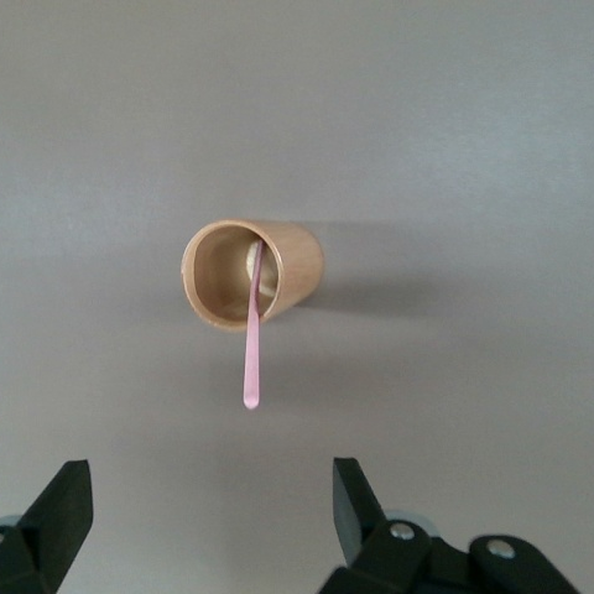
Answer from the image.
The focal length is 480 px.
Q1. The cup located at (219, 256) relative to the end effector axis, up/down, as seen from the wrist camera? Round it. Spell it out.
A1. up seven centimetres

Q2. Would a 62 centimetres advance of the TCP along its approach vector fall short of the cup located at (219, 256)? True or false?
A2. false

